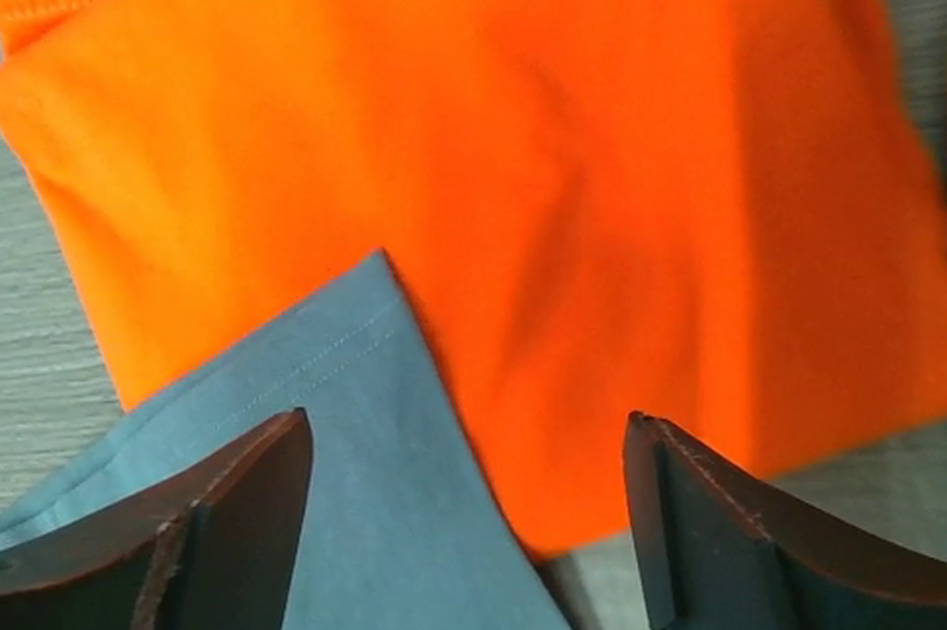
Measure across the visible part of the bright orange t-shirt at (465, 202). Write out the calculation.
True size ~ 23.3 cm
Edges: (81, 293), (896, 101)
Size in the image = sqrt((896 - 81)**2 + (293 - 101)**2) = 837 px
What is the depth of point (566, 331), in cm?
19.7
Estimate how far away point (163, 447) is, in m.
0.232
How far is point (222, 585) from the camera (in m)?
0.098
